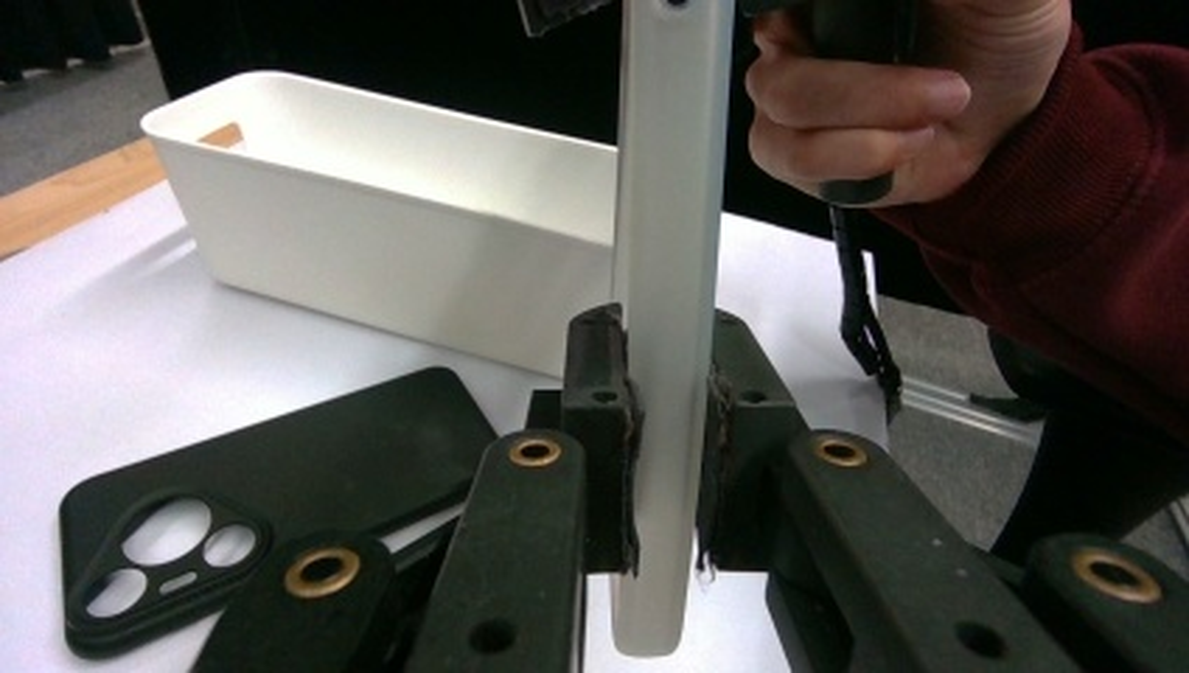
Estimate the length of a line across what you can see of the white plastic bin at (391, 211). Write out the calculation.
Real size ≈ 12.7 cm
Edge pixels: (351, 317), (400, 101)
Size in the image = √((400 - 351)² + (317 - 101)²) = 221 px
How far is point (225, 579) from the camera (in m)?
0.218
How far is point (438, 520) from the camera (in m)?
0.257
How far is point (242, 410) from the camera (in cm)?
28.7
